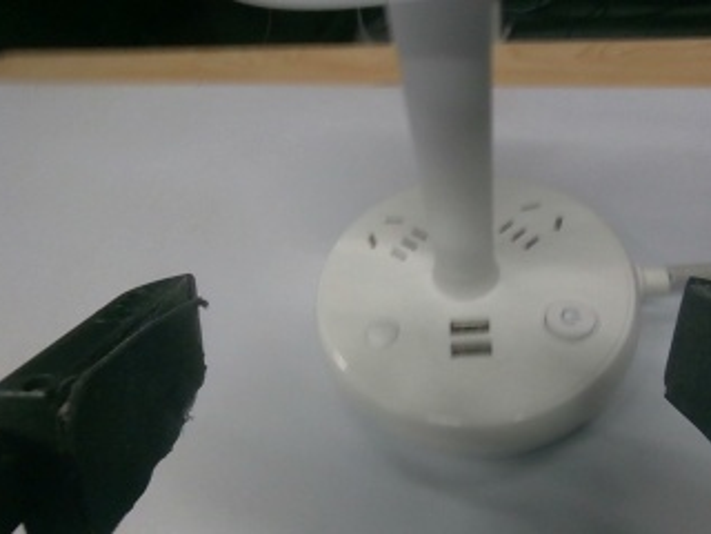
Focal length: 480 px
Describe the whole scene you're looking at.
A white device with a round base and an upright post stands on a pale, plain surface, with a cable leaving its right side. The top of the base has socket slots, two rectangular ports and a couple of round features. Your dark gripper fingers show at the left and right edges, and a light wooden strip runs across the back with darkness beyond it.
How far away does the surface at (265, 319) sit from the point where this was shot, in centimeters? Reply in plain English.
The estimated depth of the surface at (265, 319) from the camera is 22.6 centimeters.
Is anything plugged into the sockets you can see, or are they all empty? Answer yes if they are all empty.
Yes, they're all empty.
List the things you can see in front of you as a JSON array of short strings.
["white round base with sockets and an upright post", "white cable", "white tabletop", "light wooden strip", "two dark gripper fingers"]
